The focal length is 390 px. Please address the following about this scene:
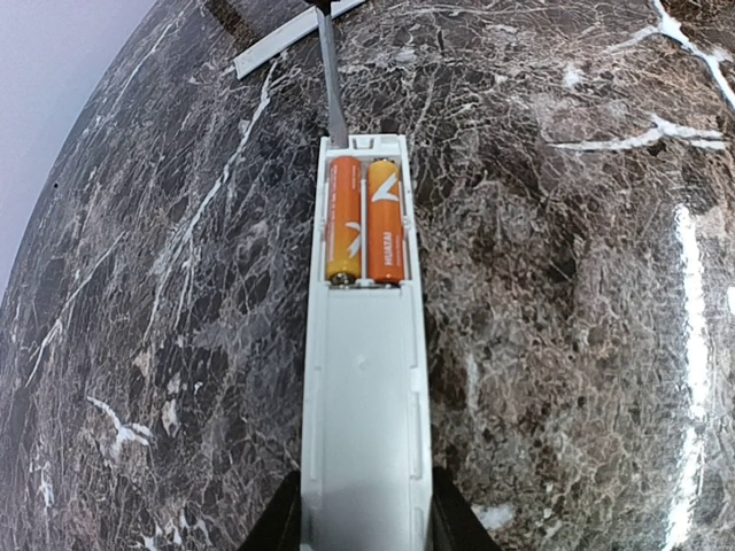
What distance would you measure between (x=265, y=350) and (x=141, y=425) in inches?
3.29

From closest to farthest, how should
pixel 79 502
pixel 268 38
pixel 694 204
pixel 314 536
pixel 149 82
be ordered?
pixel 314 536 < pixel 694 204 < pixel 79 502 < pixel 268 38 < pixel 149 82

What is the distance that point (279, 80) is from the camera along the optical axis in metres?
0.206

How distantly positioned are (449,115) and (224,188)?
0.378 feet

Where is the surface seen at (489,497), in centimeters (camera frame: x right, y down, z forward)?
(3.8, 6.3, 9.7)

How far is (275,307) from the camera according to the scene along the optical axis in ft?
0.494

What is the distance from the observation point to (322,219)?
0.114 metres

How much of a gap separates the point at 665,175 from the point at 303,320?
14.0 centimetres

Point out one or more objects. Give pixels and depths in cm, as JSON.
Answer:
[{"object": "batteries", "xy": [346, 218], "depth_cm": 11.0}, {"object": "remote control", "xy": [364, 425], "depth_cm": 8.3}]

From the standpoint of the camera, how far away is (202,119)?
0.746ft

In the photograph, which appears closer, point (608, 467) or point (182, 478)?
point (608, 467)

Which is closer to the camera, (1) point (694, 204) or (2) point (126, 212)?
(1) point (694, 204)

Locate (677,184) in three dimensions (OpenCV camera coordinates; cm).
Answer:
(10.8, -3.1, 10.0)

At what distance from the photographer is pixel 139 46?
1.277 feet

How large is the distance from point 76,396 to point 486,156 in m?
0.259

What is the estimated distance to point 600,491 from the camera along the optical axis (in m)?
0.084

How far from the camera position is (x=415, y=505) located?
0.243 ft

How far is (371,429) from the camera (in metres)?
0.083
